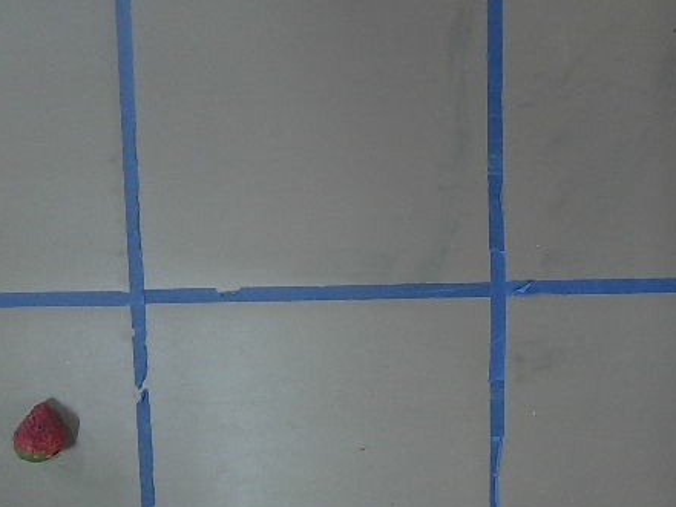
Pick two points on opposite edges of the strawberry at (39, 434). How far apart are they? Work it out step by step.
Actual size ≈ 3.0 cm
Edge pixels: (24, 420), (57, 452)
Size in the image = √((57 - 24)² + (452 - 420)²) = 46 px
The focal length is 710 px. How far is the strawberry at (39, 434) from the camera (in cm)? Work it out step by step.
Distance = focal length × actual size / size in the image = 710 × 3.0 / 46 = 46.3 cm
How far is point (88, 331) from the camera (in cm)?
48.6
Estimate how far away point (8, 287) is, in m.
0.484
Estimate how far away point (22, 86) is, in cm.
47.1
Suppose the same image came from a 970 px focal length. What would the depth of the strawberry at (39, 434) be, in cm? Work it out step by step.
Distance = focal length × actual size / size in the image = 970 × 3.0 / 46 = 63.3 cm
